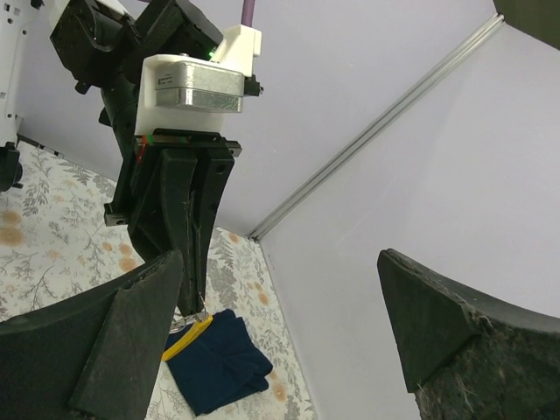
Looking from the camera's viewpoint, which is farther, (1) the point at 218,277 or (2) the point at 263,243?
(2) the point at 263,243

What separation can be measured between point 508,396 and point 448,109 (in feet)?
3.20

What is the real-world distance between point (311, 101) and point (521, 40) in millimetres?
543

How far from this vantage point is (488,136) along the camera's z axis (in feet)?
2.64

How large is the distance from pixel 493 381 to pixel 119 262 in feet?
2.33

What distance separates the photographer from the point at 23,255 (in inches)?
21.26

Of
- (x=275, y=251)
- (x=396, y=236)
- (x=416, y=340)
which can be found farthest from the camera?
(x=275, y=251)

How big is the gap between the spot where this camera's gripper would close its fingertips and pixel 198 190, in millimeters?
114

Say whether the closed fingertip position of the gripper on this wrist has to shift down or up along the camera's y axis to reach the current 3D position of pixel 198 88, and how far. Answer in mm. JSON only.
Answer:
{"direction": "up", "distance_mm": 87}

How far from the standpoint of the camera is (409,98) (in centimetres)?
97.6

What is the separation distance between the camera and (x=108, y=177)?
2.757 feet

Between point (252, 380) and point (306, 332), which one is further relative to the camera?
point (306, 332)

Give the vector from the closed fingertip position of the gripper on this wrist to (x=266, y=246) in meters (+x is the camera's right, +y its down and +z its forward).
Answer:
(-0.056, 0.092, 1.025)

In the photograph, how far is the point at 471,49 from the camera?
0.91 m

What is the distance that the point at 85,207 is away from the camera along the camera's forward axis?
2.294 feet

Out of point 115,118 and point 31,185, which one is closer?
point 115,118

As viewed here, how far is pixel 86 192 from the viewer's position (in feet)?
2.38

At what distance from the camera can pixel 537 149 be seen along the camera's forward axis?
2.385 ft

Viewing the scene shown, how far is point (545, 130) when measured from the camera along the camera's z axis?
732mm

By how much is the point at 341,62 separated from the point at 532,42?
46.6cm

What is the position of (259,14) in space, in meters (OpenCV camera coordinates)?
(-0.050, -0.427, 0.727)

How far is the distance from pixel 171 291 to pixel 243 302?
77.8cm

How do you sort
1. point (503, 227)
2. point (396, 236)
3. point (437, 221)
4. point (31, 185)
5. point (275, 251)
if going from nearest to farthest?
point (31, 185) → point (503, 227) → point (437, 221) → point (396, 236) → point (275, 251)

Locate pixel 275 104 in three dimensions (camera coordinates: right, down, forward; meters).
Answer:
(-0.020, -0.283, 0.886)

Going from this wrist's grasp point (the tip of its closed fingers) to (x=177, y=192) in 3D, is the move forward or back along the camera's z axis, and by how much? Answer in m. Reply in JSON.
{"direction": "forward", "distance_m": 0.077}

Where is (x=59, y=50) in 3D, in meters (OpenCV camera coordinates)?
(-0.193, -0.142, 0.294)

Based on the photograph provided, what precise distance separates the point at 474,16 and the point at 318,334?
936mm
